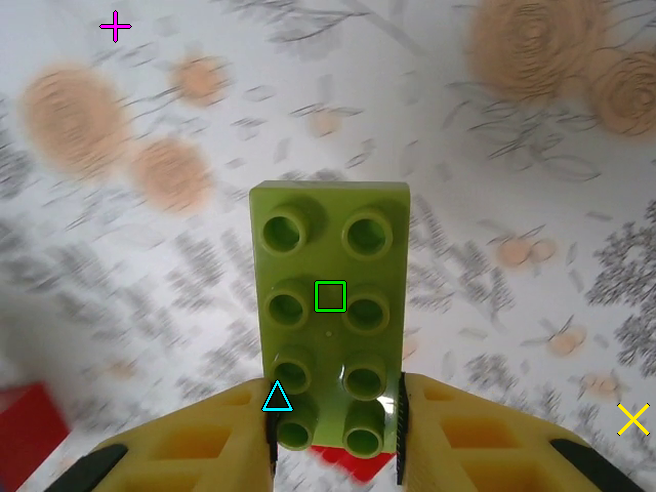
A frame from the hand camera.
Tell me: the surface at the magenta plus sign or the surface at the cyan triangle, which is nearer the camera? the surface at the cyan triangle
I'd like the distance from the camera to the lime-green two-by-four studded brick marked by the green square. 8.2 centimetres
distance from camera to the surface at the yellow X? 17.7 centimetres
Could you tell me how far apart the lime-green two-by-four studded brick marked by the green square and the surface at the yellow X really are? 17.9 centimetres
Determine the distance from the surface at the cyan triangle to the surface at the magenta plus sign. 14.2 centimetres
